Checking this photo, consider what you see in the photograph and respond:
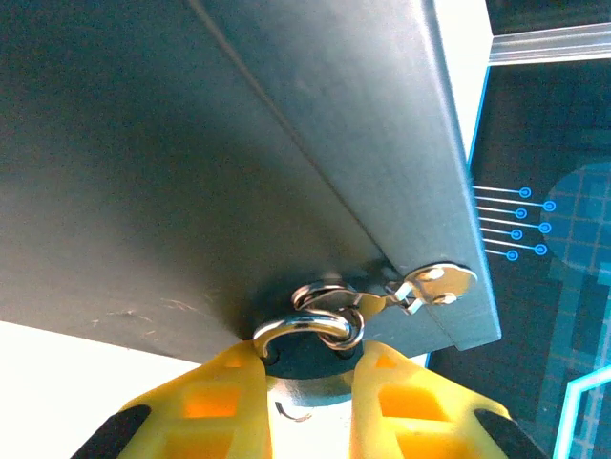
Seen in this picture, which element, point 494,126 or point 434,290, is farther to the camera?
point 494,126

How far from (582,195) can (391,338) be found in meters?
0.642

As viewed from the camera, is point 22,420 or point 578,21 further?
point 578,21

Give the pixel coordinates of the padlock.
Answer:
[305, 344]

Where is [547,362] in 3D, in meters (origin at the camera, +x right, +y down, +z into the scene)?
(0.386, 0.213, 0.586)

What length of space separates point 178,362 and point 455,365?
60.1 centimetres

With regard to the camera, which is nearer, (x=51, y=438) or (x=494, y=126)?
(x=51, y=438)

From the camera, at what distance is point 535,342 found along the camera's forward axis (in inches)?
23.57

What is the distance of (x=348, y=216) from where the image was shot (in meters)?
0.054

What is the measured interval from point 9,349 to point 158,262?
0.108m

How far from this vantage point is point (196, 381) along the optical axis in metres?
0.070

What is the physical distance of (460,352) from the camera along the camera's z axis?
65.4 centimetres

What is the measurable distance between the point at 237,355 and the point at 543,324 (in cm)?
66.7

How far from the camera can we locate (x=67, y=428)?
0.145 m

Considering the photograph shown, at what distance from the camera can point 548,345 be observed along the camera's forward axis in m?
0.589

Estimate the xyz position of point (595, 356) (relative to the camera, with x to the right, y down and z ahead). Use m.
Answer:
(0.439, 0.192, 0.557)

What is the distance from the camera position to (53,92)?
0.109ft

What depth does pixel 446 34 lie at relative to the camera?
17.17 inches
